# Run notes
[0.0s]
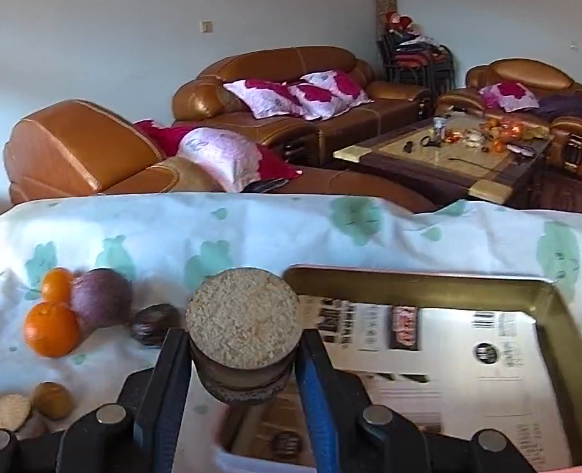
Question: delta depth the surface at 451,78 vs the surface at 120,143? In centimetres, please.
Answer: 264.5 cm

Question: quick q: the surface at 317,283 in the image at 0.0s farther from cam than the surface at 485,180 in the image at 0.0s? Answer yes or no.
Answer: no

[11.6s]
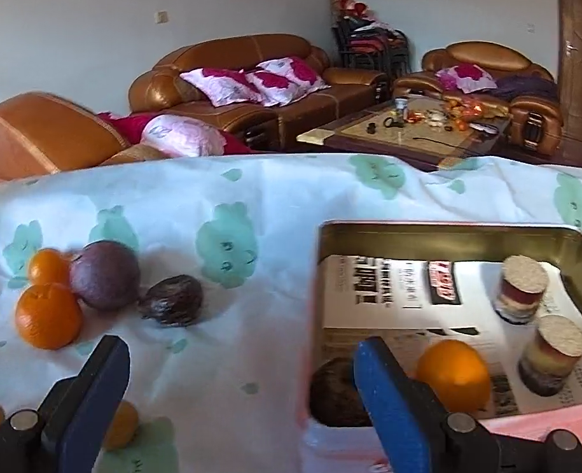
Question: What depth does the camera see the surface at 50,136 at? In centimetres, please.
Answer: 97.9 cm

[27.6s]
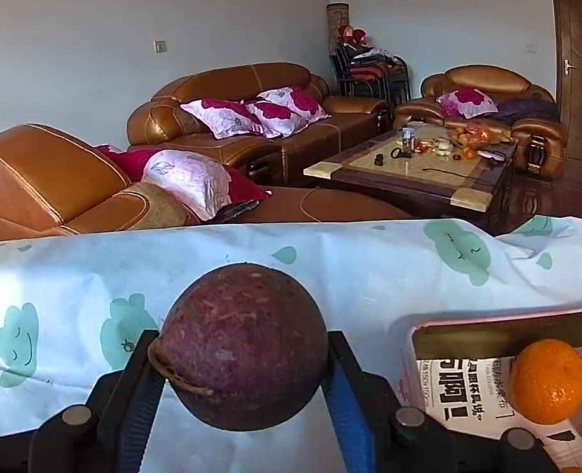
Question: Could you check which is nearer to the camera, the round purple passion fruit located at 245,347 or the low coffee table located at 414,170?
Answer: the round purple passion fruit

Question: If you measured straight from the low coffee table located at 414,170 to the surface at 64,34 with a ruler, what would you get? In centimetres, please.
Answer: 209.6 cm

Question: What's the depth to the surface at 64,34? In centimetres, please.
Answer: 183.6 cm

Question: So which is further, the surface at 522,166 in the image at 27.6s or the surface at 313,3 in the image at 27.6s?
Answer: the surface at 313,3 in the image at 27.6s

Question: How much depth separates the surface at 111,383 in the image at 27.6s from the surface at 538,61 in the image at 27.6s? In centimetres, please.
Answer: 305.1 cm

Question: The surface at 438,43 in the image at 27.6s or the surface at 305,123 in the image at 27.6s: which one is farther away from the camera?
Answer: the surface at 438,43 in the image at 27.6s

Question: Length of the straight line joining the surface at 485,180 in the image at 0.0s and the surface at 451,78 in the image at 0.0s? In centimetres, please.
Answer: 303.0 cm

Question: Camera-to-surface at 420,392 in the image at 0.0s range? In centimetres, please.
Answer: 21.7 cm

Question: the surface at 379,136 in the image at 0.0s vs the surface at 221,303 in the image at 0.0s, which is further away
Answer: the surface at 379,136 in the image at 0.0s

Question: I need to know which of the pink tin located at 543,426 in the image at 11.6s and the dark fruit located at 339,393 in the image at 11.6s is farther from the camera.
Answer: the dark fruit

